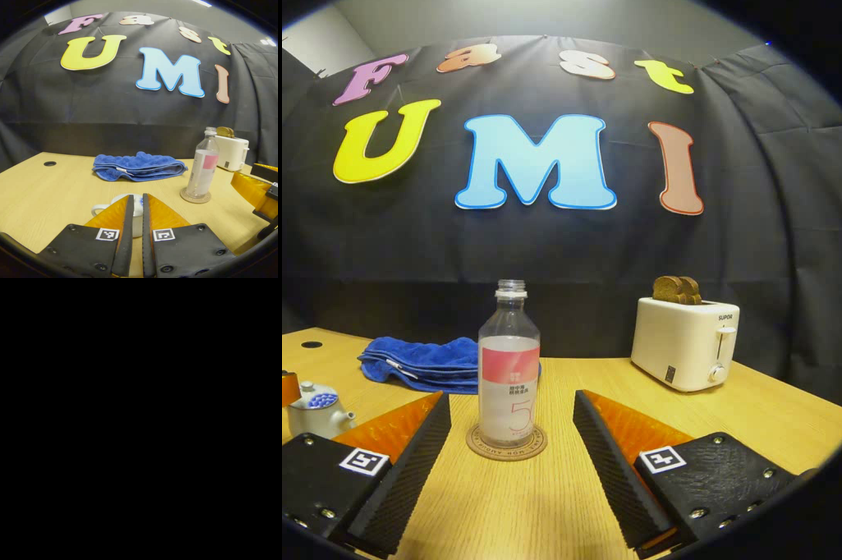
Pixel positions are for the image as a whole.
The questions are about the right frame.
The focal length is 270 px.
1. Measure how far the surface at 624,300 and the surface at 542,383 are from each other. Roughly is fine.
28cm
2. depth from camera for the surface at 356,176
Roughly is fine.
48cm
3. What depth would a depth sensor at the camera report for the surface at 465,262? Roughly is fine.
54cm
